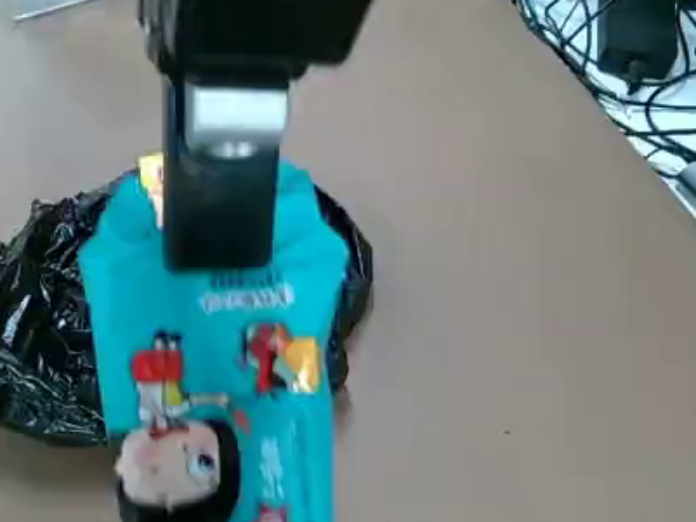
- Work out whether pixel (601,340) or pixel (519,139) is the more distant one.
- pixel (519,139)
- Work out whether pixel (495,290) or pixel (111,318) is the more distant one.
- pixel (495,290)
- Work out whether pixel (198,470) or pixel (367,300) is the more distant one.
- pixel (367,300)
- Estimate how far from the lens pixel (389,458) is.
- 57.0 cm
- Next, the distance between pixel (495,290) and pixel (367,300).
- 12.8 cm
